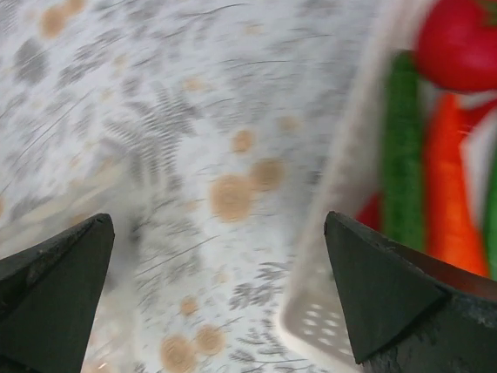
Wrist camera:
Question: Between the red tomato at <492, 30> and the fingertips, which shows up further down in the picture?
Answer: the fingertips

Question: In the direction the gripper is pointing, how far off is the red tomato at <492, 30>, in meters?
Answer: 0.132

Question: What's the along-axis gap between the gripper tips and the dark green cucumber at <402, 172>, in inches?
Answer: 3.4

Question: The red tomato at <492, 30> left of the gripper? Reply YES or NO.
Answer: NO

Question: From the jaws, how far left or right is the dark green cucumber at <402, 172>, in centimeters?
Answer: right: 12.6

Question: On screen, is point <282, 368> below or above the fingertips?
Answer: below

